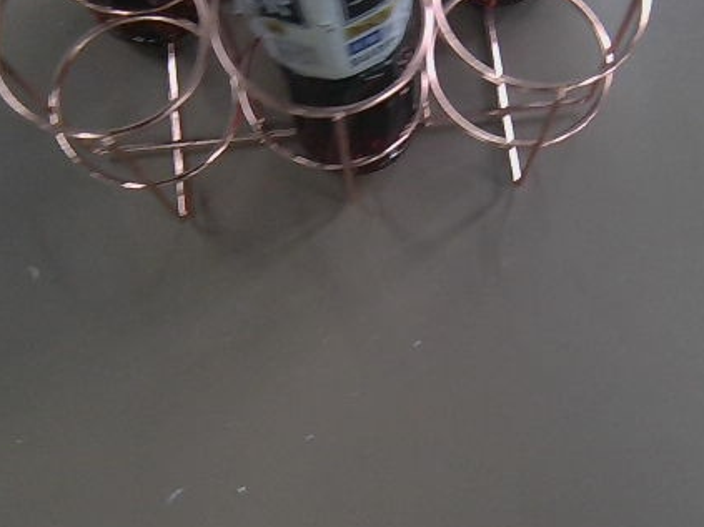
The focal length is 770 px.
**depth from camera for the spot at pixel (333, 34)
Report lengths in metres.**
0.290 metres

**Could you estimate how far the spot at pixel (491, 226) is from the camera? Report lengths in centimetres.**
40.7 centimetres

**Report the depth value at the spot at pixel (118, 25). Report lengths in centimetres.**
42.3 centimetres

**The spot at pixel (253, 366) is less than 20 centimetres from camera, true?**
no

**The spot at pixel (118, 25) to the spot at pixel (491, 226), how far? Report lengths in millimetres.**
222 millimetres

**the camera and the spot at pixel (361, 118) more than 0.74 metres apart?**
no

